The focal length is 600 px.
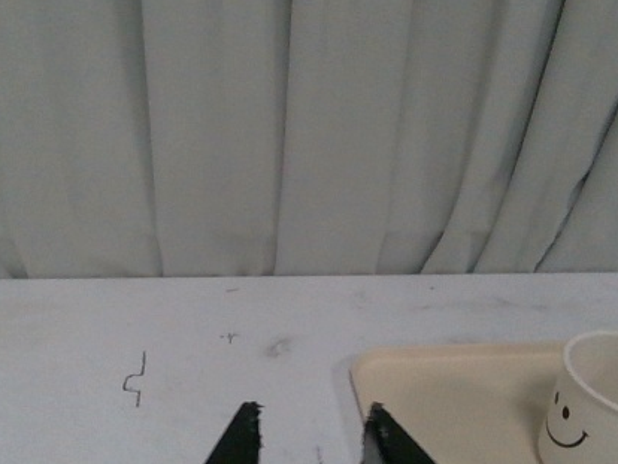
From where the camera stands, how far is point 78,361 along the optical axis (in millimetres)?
489

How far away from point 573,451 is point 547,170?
0.939 ft

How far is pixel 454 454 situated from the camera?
0.42 meters

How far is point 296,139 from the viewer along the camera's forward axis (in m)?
0.53

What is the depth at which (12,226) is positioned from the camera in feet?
1.81

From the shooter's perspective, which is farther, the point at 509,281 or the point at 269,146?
the point at 509,281

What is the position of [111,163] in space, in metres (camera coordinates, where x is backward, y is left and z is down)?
(-0.528, 0.178, -0.062)

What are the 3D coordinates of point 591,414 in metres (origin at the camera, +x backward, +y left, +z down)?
(-0.359, -0.165, 0.107)

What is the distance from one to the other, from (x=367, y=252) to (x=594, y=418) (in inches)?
11.81

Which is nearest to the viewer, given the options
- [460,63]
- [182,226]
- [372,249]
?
[460,63]

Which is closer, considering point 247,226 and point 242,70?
point 242,70

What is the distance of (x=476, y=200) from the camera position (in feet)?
1.96

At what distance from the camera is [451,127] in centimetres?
56.0

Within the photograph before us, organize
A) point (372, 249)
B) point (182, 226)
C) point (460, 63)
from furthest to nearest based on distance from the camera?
point (372, 249), point (182, 226), point (460, 63)

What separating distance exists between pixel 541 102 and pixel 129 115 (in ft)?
1.16

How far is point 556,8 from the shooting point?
0.51m

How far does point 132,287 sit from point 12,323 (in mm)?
122

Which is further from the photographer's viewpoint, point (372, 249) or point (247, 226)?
point (372, 249)

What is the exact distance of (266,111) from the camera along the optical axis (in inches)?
20.26

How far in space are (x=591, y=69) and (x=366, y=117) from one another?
7.36 inches

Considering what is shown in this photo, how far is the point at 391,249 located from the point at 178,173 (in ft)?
0.77

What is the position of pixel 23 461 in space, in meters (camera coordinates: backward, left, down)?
(-0.388, 0.201, 0.161)

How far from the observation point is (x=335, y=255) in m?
0.62
